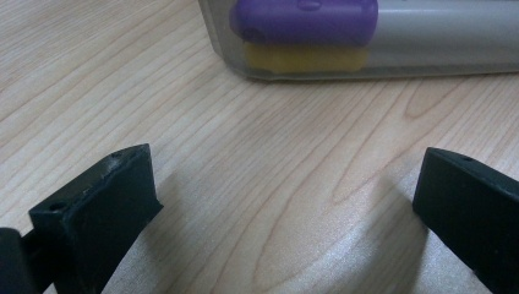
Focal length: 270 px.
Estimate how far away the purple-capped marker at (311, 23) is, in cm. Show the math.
Actual span ≈ 4.9 cm
Opposite edges: (230, 23), (376, 23)
Span in the image = 376 - 230 = 146 px
Distance from the camera = focal length · actual span / span in the image = 270 · 4.9 / 146 = 9.1 cm
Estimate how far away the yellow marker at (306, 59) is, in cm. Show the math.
Actual span ≈ 4.8 cm
Opposite edges: (246, 57), (364, 61)
Span in the image = √((364 - 246)² + (61 - 57)²) = 118 px
Distance from the camera = focal length · actual span / span in the image = 270 · 4.8 / 118 = 11.0 cm
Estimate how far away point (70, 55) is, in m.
0.12
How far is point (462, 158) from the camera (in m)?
0.07
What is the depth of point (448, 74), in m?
0.12
